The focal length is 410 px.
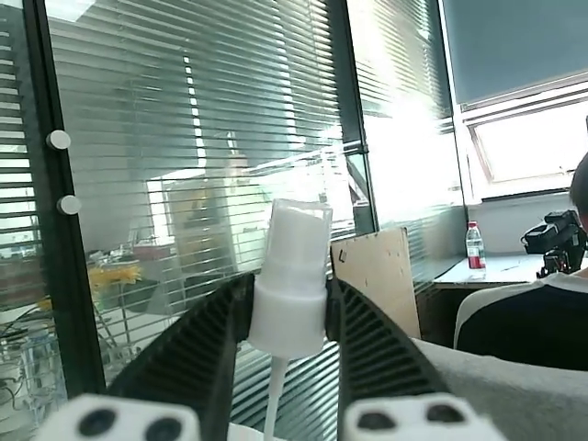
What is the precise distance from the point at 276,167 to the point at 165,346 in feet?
3.55

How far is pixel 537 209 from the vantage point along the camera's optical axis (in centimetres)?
201.5

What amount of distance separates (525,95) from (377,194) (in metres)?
1.05

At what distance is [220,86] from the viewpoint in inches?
41.05

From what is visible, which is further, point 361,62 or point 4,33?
point 361,62

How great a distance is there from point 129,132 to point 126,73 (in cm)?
12.6

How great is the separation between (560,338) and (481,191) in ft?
5.89

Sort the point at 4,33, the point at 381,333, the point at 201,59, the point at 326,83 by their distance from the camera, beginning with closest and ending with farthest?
1. the point at 381,333
2. the point at 4,33
3. the point at 201,59
4. the point at 326,83

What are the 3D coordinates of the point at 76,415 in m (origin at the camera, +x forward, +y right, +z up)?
(0.070, -0.038, -0.033)

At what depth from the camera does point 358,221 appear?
1451 mm

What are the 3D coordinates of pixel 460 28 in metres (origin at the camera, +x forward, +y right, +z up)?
(2.147, 0.821, 0.995)

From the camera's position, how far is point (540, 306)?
57.3cm

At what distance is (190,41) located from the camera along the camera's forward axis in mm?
989

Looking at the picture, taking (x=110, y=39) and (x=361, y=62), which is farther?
(x=361, y=62)

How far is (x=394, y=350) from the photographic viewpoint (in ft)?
0.31

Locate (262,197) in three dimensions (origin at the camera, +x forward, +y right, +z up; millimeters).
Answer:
(1104, -105, 64)

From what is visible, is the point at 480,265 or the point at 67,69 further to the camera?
the point at 480,265

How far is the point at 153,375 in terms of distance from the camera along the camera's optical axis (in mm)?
86

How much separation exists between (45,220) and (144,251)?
194 millimetres

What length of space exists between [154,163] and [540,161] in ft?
6.23

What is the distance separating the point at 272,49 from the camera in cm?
120.3

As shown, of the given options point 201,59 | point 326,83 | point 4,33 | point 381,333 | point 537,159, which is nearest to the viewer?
point 381,333

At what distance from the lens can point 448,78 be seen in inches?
85.52
